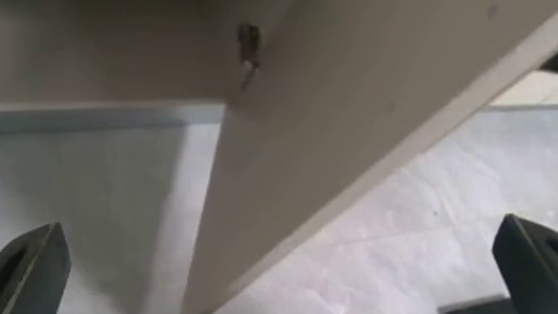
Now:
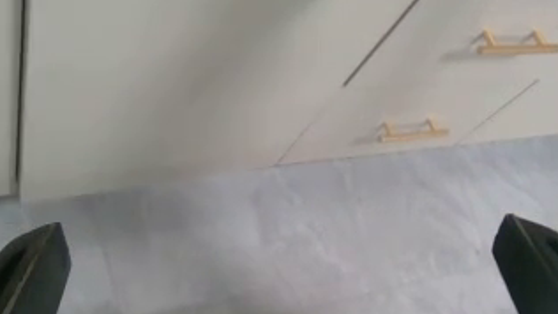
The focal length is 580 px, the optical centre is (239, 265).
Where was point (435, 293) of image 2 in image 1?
[392, 249]
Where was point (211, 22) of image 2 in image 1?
out of view
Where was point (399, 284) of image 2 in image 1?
[357, 239]
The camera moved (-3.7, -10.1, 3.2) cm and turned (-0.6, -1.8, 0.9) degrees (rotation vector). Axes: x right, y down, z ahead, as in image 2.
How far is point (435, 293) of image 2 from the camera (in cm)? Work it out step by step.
Same point in image 1: (392, 249)
Lens distortion: small
With the camera's turn undone = (392, 249) rotated by (0.6, 1.8, -0.9) degrees = (411, 240)
Disparity in y = 240 - 293 = -53 px
Pixels from centre = 240 - 265 = -25 px
Depth = (focal length * move down - pixels from centre * move ahead) / disparity = (580 * (-10.1) - (-25) * 3.2) / (-53) = (-5858 - (-80)) / (-53) = -5778 / (-53) = 109.0 cm
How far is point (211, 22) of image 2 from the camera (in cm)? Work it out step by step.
Same point in image 1: out of view, so can't triangulate
Depth by eye ≈ 53.1 cm
